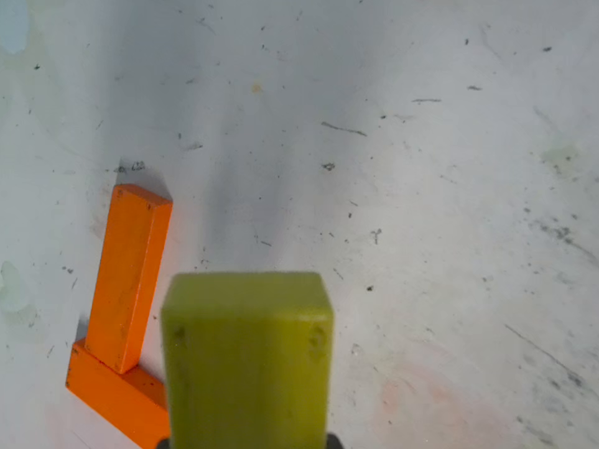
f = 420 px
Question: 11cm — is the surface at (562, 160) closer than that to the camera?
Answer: No.

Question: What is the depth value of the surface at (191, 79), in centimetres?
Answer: 19.5cm.

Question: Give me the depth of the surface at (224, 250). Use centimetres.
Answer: 20.0cm.

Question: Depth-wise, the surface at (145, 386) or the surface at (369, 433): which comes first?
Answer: The surface at (369, 433).

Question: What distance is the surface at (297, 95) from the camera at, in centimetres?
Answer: 17.9cm.

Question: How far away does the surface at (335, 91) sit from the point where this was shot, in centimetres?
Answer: 17.4cm.

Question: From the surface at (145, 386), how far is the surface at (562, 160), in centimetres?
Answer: 20.5cm.

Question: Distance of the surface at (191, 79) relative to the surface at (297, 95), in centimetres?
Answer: 5.5cm.

